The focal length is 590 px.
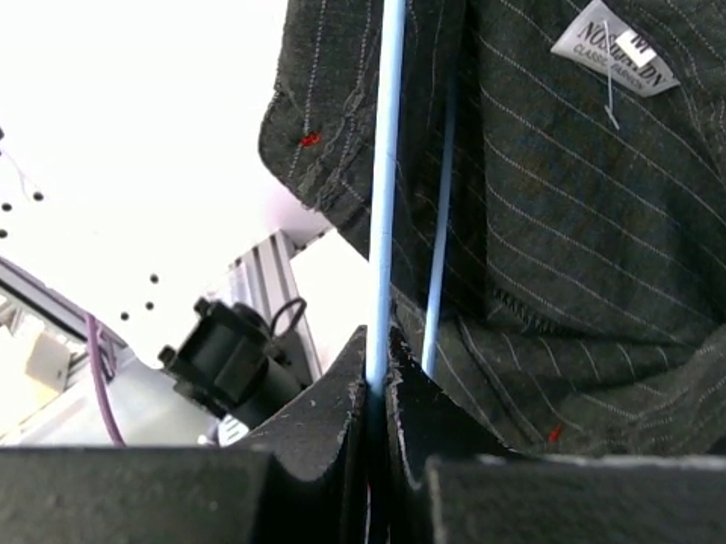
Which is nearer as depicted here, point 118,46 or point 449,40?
point 449,40

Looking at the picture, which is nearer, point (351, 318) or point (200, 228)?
point (351, 318)

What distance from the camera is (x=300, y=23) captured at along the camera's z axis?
0.164 metres

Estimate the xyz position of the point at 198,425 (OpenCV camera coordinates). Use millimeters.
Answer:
(-176, 165, 649)

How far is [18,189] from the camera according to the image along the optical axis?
43.5cm

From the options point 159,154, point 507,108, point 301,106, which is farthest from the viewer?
point 159,154

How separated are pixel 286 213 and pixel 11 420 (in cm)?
49.3

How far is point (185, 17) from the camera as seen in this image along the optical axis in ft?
2.095

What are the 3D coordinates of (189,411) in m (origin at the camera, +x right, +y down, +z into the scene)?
(-0.193, 0.156, 0.673)

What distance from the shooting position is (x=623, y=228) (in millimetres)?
237

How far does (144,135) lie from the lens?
0.700 m

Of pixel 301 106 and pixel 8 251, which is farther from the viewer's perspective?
pixel 8 251

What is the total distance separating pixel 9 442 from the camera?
856 mm

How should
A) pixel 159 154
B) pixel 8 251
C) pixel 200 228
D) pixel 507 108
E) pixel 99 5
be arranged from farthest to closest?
1. pixel 200 228
2. pixel 159 154
3. pixel 99 5
4. pixel 8 251
5. pixel 507 108

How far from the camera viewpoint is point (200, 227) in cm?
79.0

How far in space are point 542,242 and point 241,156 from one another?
1.899 feet

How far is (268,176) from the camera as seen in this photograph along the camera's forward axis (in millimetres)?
773

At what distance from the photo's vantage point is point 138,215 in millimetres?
756

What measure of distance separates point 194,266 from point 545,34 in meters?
0.698

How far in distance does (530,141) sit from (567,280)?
62 millimetres

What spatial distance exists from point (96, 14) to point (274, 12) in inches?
7.24

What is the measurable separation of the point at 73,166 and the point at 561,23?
0.651 meters

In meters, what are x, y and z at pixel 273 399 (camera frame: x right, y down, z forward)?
(-0.081, 0.115, 0.541)
